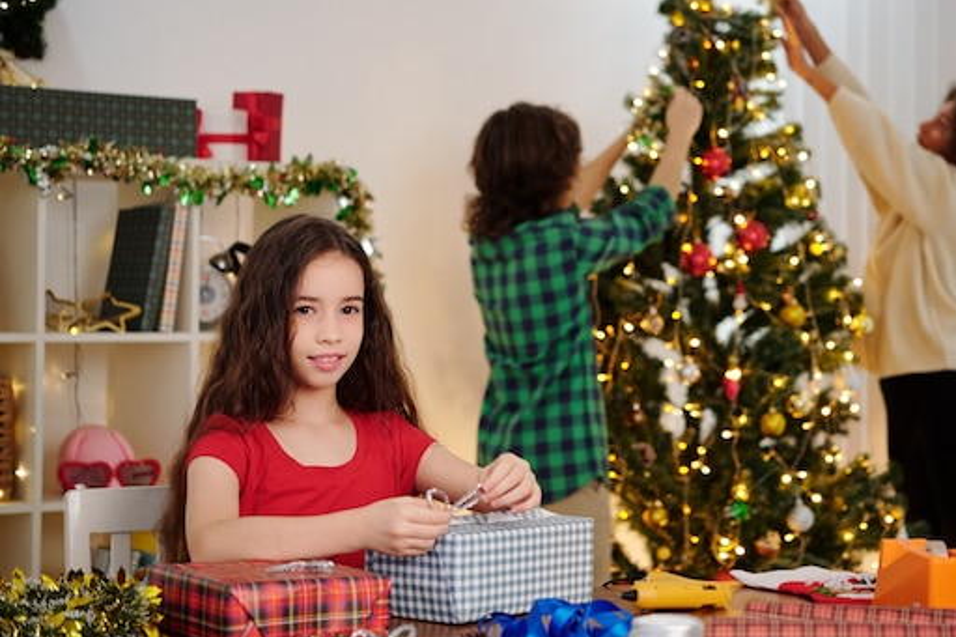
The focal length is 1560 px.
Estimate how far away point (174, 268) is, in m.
3.678
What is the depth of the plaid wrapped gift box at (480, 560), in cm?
163.6
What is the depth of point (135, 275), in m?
3.668
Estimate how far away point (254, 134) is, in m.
3.871
